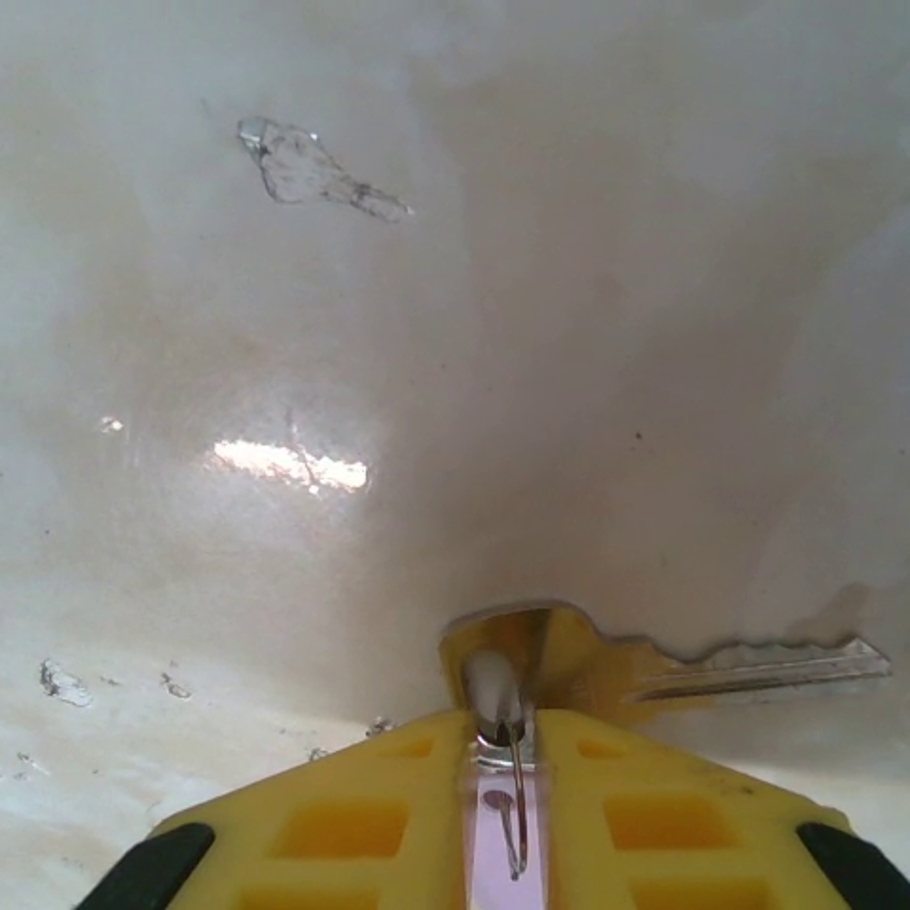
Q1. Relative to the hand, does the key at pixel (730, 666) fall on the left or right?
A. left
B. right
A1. B. right

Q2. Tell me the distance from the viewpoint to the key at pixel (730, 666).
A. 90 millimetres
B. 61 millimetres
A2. A. 90 millimetres

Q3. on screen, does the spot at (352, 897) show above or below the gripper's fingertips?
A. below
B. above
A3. A. below

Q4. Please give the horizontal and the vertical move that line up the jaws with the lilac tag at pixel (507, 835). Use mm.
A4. Left 0 millimetres, then down 18 millimetres.

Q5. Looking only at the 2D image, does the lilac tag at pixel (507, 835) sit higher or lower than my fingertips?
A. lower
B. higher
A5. A. lower

